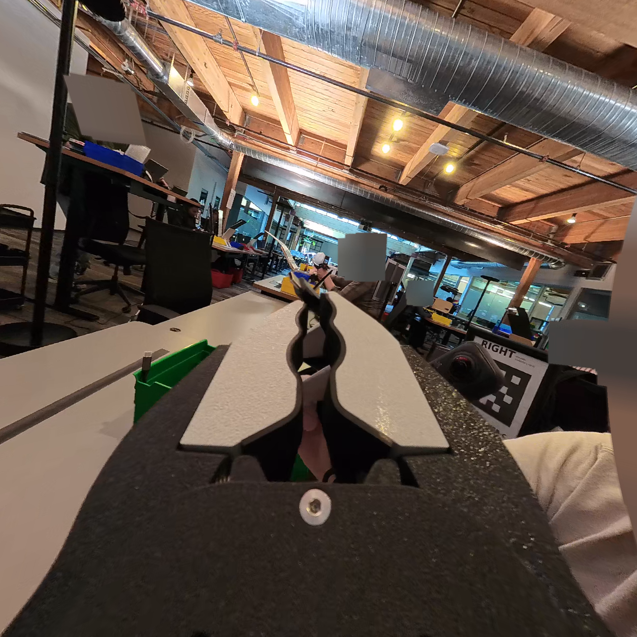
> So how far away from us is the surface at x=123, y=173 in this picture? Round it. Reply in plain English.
About 187 centimetres.
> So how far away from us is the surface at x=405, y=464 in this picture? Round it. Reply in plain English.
About 6 centimetres.
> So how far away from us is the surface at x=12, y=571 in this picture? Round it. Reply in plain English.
About 24 centimetres.
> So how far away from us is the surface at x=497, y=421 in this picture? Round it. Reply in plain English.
About 74 centimetres.
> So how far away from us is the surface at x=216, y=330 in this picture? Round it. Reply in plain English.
About 103 centimetres.
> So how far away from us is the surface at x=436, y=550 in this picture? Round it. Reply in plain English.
About 4 centimetres.
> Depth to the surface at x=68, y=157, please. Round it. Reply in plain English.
Its depth is about 187 centimetres.
